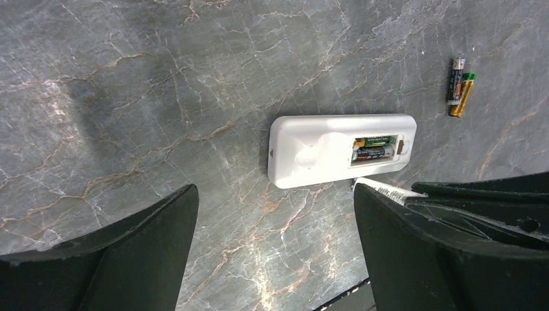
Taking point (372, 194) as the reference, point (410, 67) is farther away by 10.9 centimetres.
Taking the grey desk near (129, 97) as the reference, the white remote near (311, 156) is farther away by 4.3 centimetres.
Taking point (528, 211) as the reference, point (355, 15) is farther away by 3.1 centimetres.
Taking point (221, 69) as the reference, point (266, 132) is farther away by 2.6 centimetres.
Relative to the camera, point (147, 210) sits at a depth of 10.7 centimetres.
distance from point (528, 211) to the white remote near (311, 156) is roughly 13.1 centimetres
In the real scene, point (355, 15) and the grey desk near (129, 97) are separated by 15.5 centimetres, point to point.
